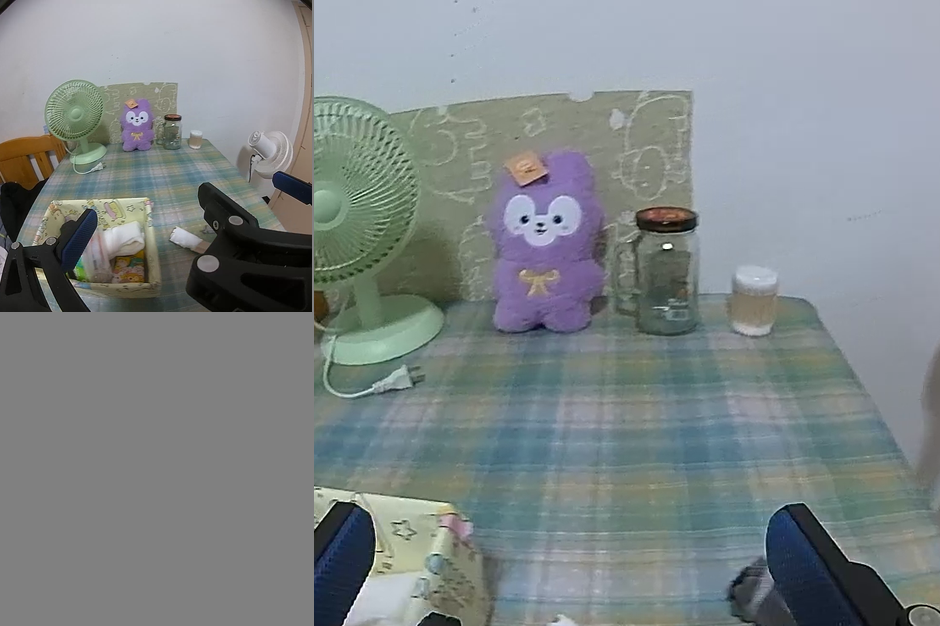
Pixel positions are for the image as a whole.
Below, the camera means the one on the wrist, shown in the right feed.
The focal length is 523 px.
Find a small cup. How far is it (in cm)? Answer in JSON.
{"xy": [754, 302], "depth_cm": 57.6}
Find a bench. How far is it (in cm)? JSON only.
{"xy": [658, 426], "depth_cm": 46.5}
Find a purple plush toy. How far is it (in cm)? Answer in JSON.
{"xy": [544, 245], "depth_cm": 59.4}
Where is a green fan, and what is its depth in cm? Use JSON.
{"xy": [327, 223], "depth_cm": 47.7}
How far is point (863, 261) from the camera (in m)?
0.65
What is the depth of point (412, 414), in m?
0.51
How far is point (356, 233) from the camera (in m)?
0.50
